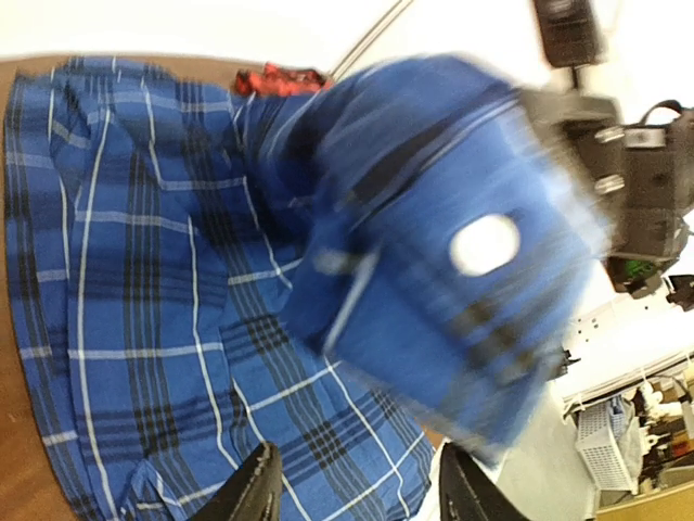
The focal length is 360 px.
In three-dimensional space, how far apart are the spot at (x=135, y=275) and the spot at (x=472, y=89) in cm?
about 29.1 cm
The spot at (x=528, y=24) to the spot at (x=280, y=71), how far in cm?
about 50.9 cm
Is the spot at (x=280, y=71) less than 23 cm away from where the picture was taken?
no
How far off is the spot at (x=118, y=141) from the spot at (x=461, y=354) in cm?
about 38.6 cm
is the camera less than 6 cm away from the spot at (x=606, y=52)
no
